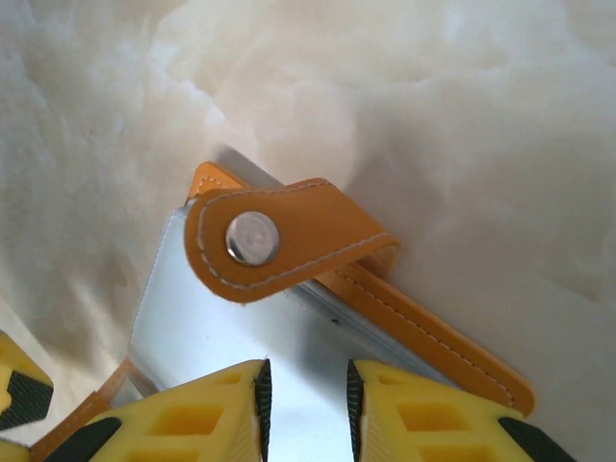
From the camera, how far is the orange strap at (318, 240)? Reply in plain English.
79 millimeters, roughly.
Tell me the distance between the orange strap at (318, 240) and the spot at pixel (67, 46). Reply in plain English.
Looks like 136 millimeters.
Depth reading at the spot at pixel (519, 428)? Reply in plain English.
Roughly 59 millimeters from the viewpoint.
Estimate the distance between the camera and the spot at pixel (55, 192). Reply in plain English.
Approximately 158 millimeters.
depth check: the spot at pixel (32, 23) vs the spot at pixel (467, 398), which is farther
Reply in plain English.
The spot at pixel (32, 23) is more distant.
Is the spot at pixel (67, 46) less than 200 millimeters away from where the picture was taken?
Yes
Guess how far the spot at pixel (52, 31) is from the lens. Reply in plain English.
Around 147 millimeters.
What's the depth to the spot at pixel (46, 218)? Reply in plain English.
The camera is 163 millimeters from the spot at pixel (46, 218).
